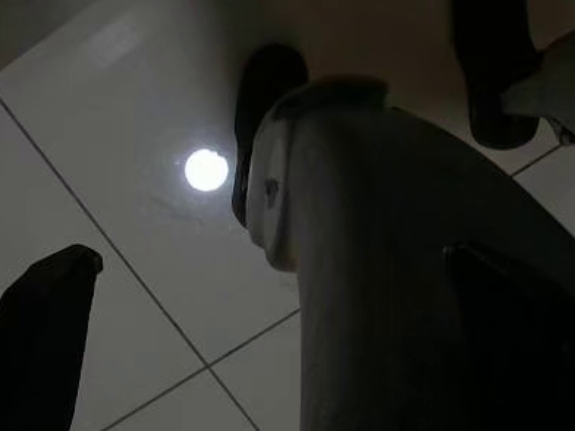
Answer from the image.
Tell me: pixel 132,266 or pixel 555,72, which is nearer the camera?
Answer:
pixel 555,72
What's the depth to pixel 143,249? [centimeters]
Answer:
about 63.4cm
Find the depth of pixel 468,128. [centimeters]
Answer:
about 63.5cm
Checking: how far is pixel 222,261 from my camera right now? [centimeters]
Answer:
about 65.0cm
